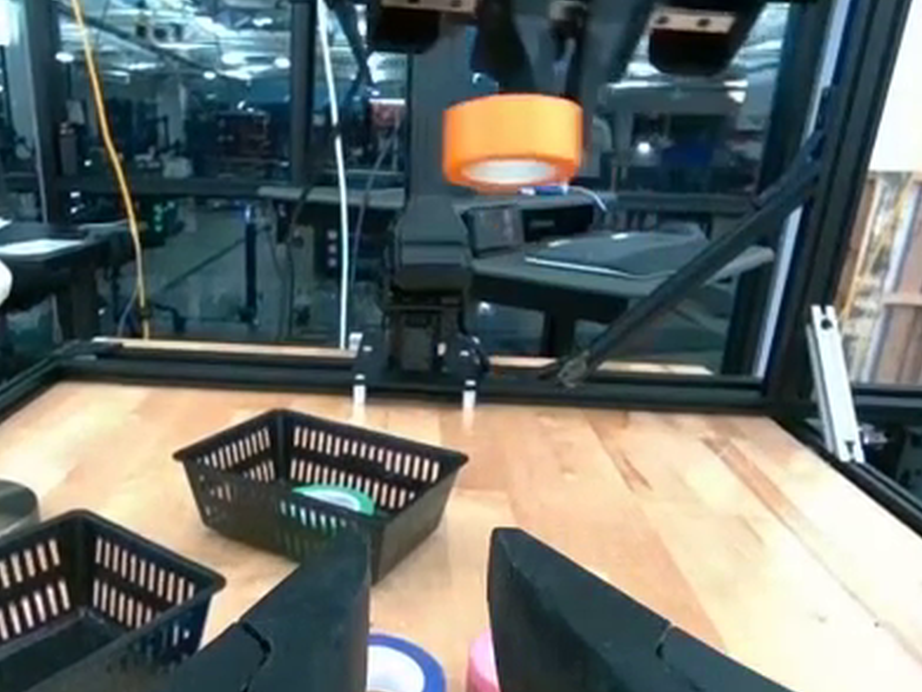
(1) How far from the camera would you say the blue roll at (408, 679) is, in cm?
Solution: Along the camera's viewing axis, the blue roll at (408, 679) is 34.4 cm out.
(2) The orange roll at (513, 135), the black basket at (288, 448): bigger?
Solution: Comparing the orange roll at (513, 135) and the black basket at (288, 448), the one that measures more along its longest axis is the black basket.
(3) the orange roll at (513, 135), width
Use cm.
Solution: A gripper closing on the orange roll at (513, 135) needs an opening of about 4.0 cm.
